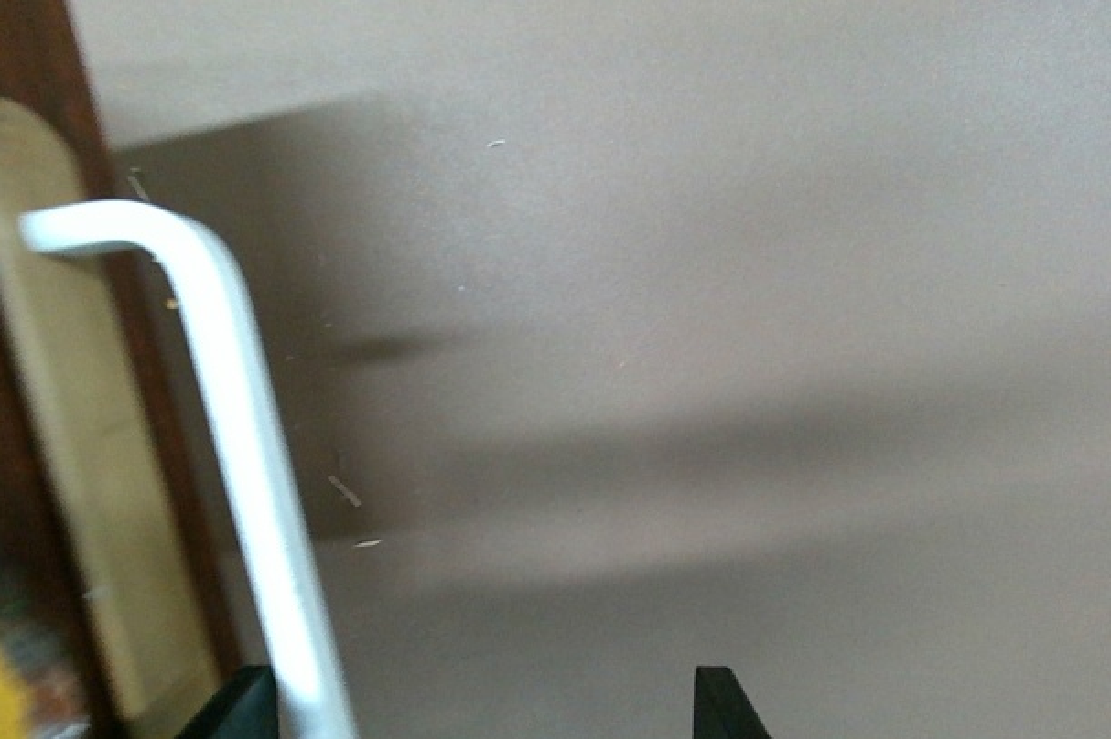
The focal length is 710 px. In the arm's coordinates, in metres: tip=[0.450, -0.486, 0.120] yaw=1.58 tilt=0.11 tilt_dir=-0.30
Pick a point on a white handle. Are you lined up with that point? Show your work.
White handle: at (202, 269)
Spot straight below the gripper: (515, 509)
Offset right in the image ≈ -0.054 m
Offset up in the image ≈ 0.096 m
Image right, in the arm's axes = (cos(yaw), sin(yaw)) = (cos(1.58), sin(1.58)) = (-0.009, 1.000)
Image up, in the arm's axes = (-sin(yaw), cos(yaw)) = (-1.000, -0.009)
Move = offset right × image right + offset up × image up = -0.054 × (-0.009, 1.000) + 0.096 × (-1.000, -0.009) = (-0.096, -0.055) m
Goal = tip + move = (0.450, -0.486) + (-0.096, -0.055) = (0.354, -0.541) m
Length of the move = √((-0.096)² + (-0.055)²) = 0.111 m
Lined up (within 0.02 m)? 0.111 ≥ 0.02, so no
